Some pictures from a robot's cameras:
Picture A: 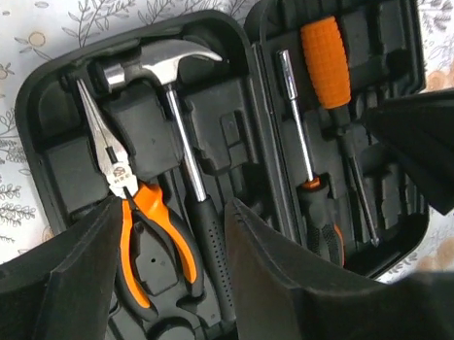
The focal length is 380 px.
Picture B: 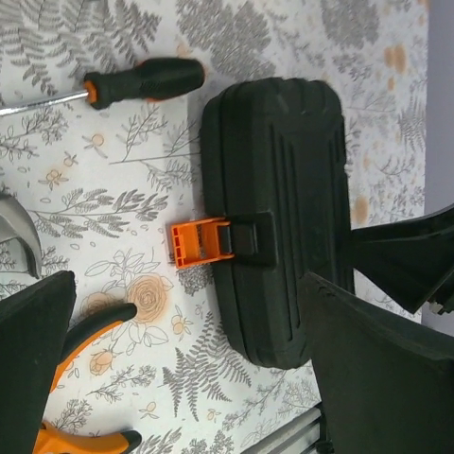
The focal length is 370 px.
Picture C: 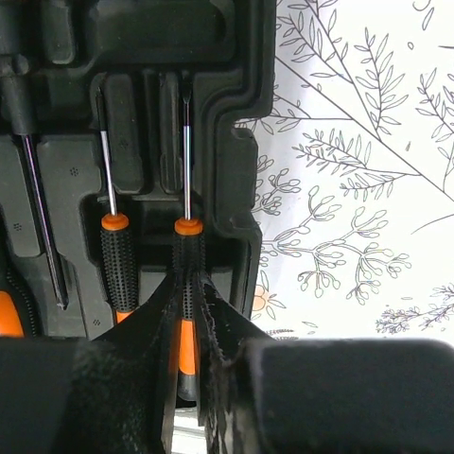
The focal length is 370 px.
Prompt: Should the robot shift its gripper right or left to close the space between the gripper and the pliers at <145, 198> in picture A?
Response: left

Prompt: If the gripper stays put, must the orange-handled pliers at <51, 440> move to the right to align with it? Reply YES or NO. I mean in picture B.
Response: YES

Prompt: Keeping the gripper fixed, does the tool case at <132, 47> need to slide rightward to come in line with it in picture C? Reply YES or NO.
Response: YES

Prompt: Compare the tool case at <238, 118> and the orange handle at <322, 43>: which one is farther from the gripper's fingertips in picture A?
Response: orange handle

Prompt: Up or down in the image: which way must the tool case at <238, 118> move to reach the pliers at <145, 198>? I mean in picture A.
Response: down

